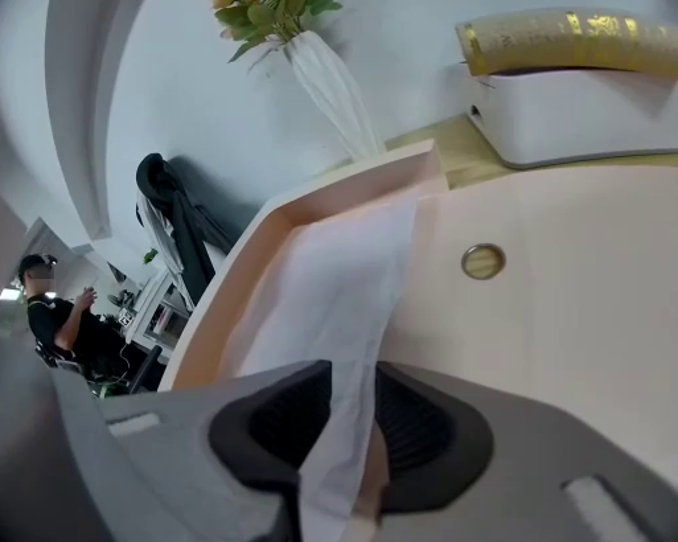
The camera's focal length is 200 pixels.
From the camera's point of view, which is nearer: the brass snap located at (483, 261) or the sheet located at (340, 270)? Answer: the brass snap
Can you measure the brass snap located at (483, 261) to the sheet located at (340, 270)? (Unit: cm) Answer: approximately 12.0 cm
Please report the distance between the lens and pixel (331, 197). (Unit: cm) Answer: approximately 20.7 cm
Give the depth of pixel (468, 329) relative to the camera. (Unit: cm) Answer: approximately 10.3 cm
